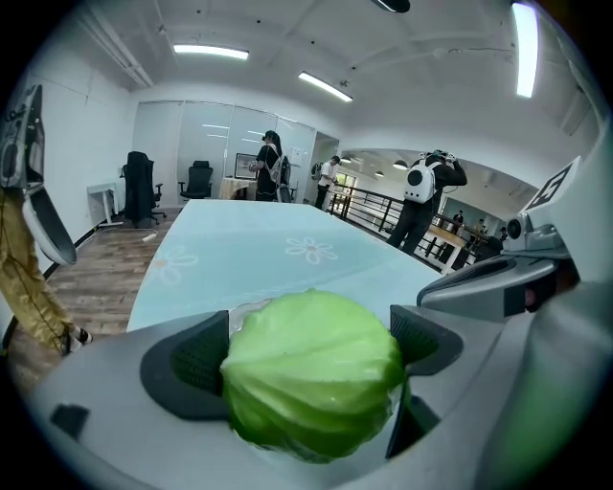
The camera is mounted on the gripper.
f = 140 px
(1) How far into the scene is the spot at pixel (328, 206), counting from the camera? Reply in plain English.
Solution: It's about 13.6 feet away.
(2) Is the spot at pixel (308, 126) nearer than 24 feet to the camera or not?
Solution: yes
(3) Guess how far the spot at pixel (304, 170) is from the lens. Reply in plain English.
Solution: I'd estimate 12.6 feet.
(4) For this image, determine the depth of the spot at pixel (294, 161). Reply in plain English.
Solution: That's 11.7 feet.
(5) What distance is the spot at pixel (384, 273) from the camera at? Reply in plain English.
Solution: The spot at pixel (384, 273) sits about 1.2 feet away.
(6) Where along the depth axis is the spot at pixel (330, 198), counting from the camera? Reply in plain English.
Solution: It's roughly 13.4 feet from the lens.
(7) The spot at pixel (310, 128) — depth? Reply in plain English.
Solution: Around 11.0 feet.
